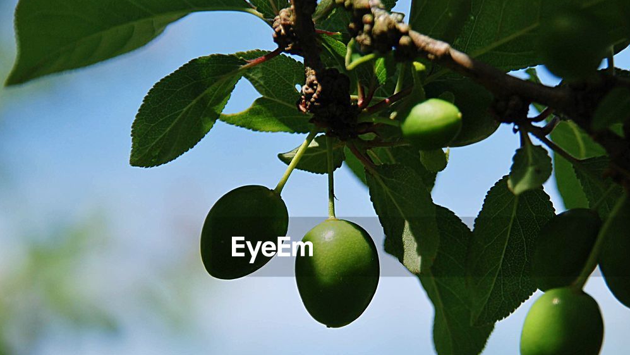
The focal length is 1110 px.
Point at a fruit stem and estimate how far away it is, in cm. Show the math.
Location: (598, 245)
Endpoints: (575, 291), (623, 193)
Apparent span = sqrt((623 - 575)**2 + (291 - 193)**2) = 109 px
Real span ~ 2.5 cm
Distance from the camera = focal length * real span / apparent span = 1110 * 2.5 / 109 = 25.5 cm
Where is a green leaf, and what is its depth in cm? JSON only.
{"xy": [454, 298], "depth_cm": 31.2}
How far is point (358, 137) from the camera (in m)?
0.30
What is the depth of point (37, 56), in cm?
27.0
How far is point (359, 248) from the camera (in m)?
0.29
